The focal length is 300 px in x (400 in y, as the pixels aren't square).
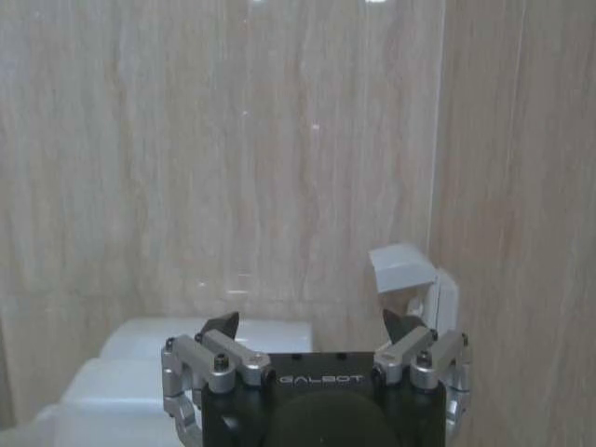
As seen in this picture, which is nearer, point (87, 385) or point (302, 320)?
point (87, 385)

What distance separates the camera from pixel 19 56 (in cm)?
66.0

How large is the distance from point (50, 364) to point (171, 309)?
33.4 cm

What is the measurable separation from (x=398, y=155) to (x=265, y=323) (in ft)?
1.318

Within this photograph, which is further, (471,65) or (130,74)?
(130,74)

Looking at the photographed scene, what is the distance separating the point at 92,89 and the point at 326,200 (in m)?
0.555

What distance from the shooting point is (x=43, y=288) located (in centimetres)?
70.6

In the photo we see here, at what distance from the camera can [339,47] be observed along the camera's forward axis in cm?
64.2

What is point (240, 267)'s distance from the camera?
0.689m

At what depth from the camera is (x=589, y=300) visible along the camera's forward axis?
30.6 cm

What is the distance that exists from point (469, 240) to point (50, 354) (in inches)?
37.93

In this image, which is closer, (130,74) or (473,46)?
(473,46)

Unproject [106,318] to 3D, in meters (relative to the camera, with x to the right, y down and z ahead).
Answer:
(-0.470, 0.169, 0.707)

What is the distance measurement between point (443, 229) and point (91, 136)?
788mm

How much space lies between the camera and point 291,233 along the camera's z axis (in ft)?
2.227

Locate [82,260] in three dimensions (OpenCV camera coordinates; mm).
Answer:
(-520, 64, 695)

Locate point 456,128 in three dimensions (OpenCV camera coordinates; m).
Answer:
(0.296, -0.139, 0.568)

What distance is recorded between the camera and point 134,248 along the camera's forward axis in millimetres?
688

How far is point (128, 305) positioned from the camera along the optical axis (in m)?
0.703

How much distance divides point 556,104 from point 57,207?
93.7 centimetres

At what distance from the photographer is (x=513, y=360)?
0.414m
